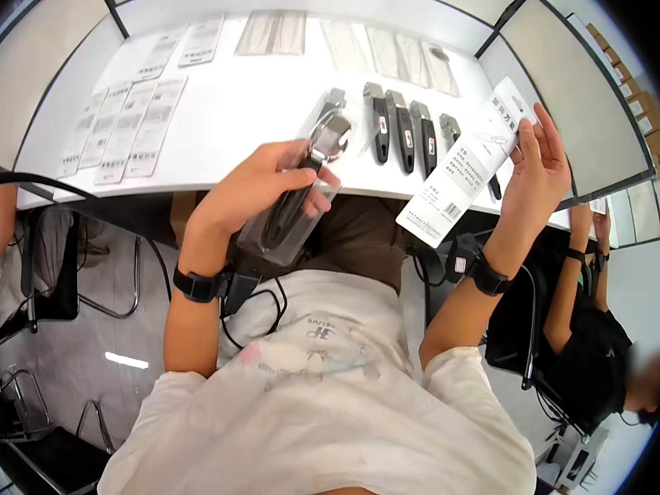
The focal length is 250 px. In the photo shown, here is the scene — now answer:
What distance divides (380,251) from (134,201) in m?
1.219

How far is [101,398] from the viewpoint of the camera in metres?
0.712

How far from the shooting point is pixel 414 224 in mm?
269

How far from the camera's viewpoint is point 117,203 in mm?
967

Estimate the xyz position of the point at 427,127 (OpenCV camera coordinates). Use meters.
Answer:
(0.168, -0.201, 0.372)

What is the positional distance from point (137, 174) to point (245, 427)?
388 millimetres

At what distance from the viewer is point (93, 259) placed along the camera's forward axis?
79.7cm

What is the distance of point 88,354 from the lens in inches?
30.80

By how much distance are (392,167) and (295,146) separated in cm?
18.0

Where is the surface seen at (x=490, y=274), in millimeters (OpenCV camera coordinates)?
(203, 32, 273)

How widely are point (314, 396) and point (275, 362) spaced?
11.4 cm

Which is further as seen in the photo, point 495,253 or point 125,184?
point 125,184

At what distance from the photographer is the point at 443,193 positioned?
25.3 cm

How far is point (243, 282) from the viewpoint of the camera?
0.281 meters

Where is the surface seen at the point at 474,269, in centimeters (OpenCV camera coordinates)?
(19.0, 2.6, 29.2)

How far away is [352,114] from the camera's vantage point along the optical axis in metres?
0.374

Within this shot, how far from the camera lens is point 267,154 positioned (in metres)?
0.240

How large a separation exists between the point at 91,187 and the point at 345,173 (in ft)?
1.429

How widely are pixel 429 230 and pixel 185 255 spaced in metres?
0.273
